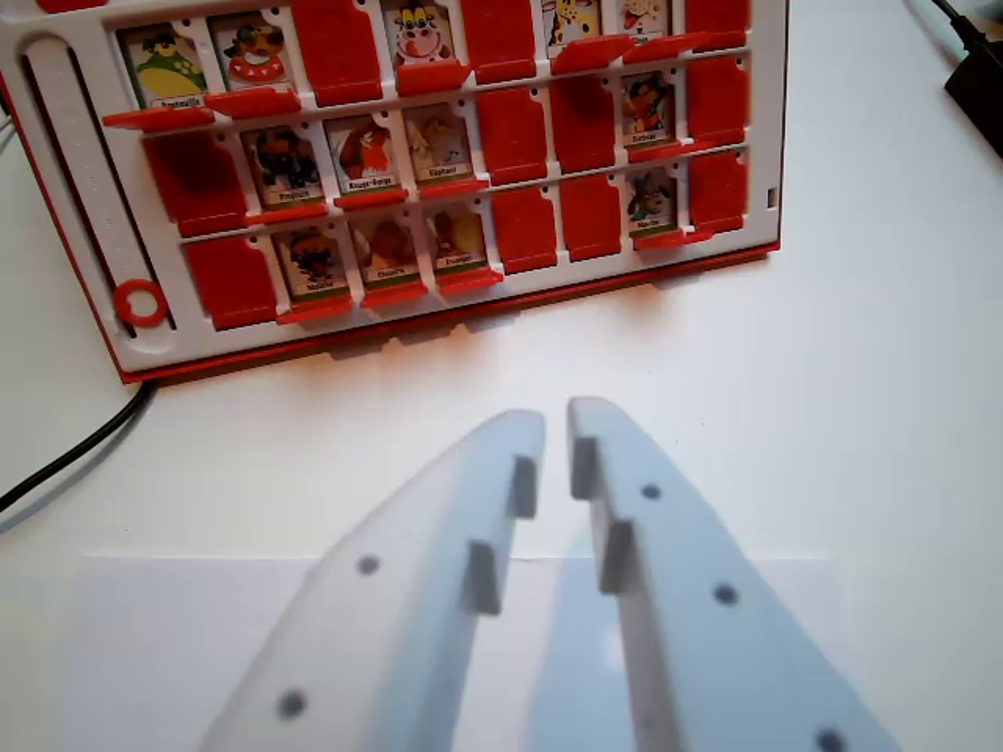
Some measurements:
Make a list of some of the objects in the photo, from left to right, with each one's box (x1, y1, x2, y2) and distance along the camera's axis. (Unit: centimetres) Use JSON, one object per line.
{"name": "black cable", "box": [0, 381, 157, 514], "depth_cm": 23.3}
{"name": "white paper sheet", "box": [55, 558, 853, 752], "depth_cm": 19.3}
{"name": "small picture card", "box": [118, 24, 207, 108], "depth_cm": 20.1}
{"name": "small picture card", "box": [207, 11, 291, 91], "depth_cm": 20.5}
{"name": "small picture card", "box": [241, 125, 323, 208], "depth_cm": 22.0}
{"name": "small picture card", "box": [273, 227, 348, 302], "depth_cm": 23.4}
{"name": "small picture card", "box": [324, 114, 400, 194], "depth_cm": 22.4}
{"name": "small picture card", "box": [351, 218, 420, 288], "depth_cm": 23.8}
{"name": "small picture card", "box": [382, 0, 454, 69], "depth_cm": 21.4}
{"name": "small picture card", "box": [404, 103, 473, 185], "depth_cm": 23.0}
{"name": "small picture card", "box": [426, 204, 487, 274], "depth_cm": 24.1}
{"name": "small picture card", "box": [622, 70, 675, 149], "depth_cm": 24.0}
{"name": "small picture card", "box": [627, 168, 677, 238], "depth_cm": 26.0}

